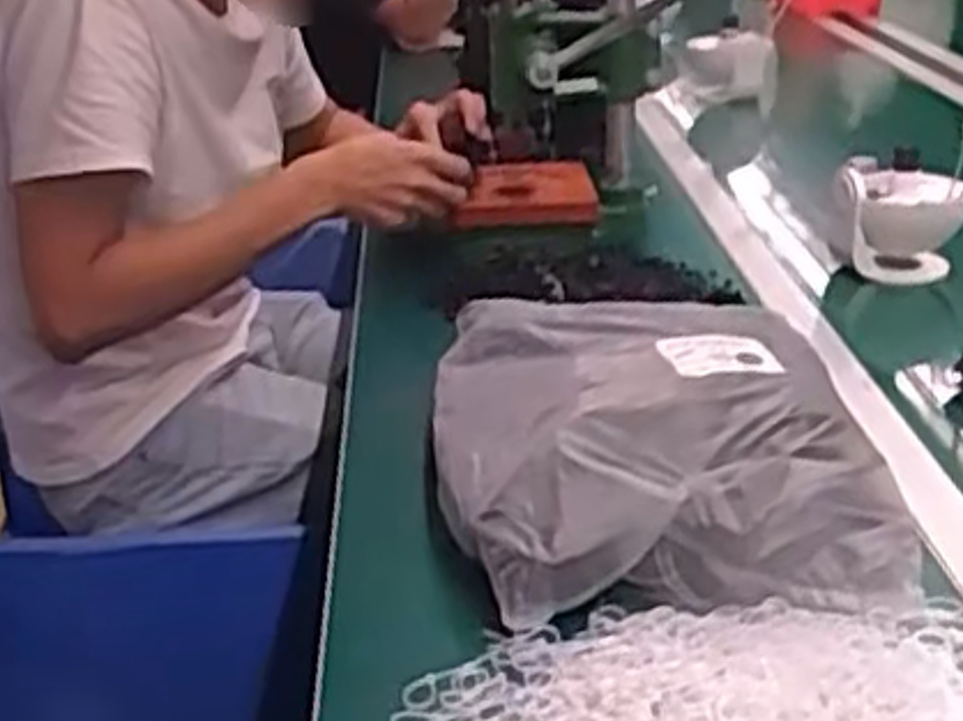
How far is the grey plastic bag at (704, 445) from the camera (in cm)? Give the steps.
Edges: (437, 501), (906, 504)
Physical span ≈ 29.2 cm
Apparent span = √((906 − 437)² + (504 − 501)²) = 469 px
Focal length ≈ 1450 px
Depth = focal length × physical span / apparent span = 1450 × 29.2 / 469 = 90.3 cm
